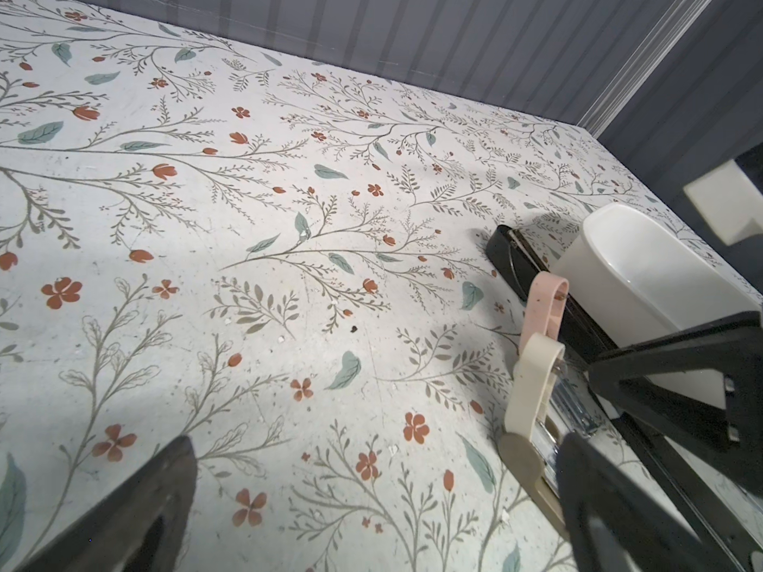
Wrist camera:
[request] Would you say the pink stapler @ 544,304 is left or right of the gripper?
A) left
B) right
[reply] B)
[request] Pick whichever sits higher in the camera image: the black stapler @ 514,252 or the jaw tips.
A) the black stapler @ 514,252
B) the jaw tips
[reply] A)
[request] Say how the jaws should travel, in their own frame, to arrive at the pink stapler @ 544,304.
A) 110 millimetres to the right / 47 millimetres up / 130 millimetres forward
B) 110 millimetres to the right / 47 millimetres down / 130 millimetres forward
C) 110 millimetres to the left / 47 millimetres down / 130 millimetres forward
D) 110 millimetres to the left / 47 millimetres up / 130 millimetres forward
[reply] B)
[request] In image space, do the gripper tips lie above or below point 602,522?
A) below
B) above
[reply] B)
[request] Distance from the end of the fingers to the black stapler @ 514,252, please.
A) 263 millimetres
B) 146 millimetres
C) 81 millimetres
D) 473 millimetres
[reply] A)
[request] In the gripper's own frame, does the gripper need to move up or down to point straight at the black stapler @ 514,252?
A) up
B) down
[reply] B)
